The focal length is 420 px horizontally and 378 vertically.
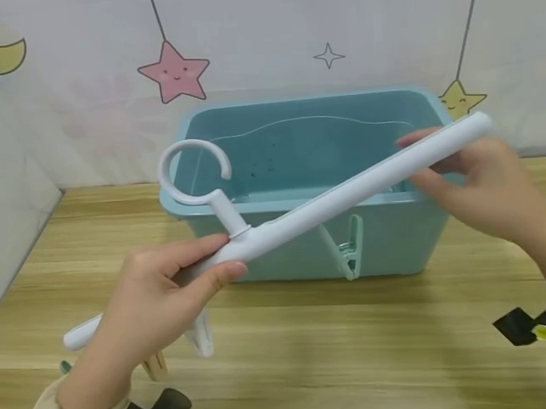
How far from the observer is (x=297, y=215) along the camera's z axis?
0.300 meters

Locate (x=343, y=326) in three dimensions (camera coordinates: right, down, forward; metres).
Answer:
(0.080, 0.155, 0.487)

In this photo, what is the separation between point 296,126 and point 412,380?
365 millimetres

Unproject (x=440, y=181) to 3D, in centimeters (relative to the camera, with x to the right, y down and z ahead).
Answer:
(12.7, -2.0, 32.6)

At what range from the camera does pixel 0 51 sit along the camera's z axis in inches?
21.20

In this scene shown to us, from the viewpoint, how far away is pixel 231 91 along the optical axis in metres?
0.600

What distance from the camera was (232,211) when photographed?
0.311m

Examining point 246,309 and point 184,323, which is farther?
point 246,309

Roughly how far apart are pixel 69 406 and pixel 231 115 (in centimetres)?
40.0

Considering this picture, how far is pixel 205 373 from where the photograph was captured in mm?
453

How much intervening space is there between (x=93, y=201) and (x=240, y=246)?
0.475 metres

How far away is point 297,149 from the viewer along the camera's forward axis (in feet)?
2.000

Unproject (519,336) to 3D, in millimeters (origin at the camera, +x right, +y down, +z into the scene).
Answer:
(197, 117, 351)

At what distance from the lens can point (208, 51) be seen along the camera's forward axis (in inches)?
22.15

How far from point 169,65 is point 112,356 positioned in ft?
1.502

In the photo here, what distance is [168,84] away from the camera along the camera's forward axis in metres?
0.601

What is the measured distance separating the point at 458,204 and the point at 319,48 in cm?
33.4

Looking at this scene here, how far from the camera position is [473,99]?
24.54 inches

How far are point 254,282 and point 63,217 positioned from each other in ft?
1.170
